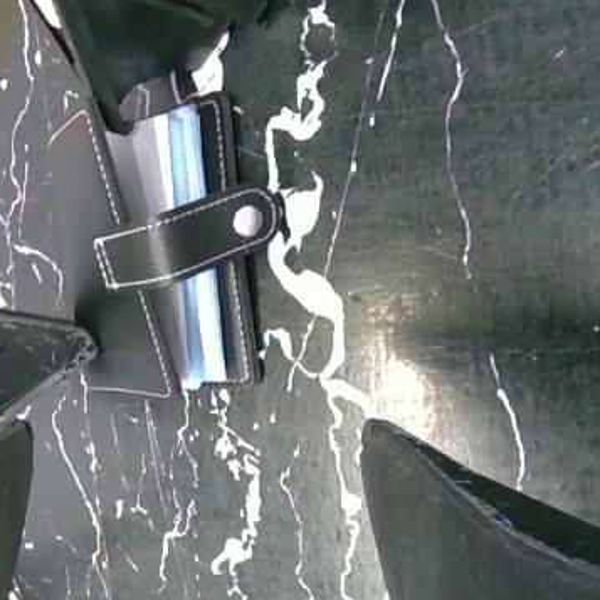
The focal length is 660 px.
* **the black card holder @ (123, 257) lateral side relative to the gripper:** left
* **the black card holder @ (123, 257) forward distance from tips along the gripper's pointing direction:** 3.1 in
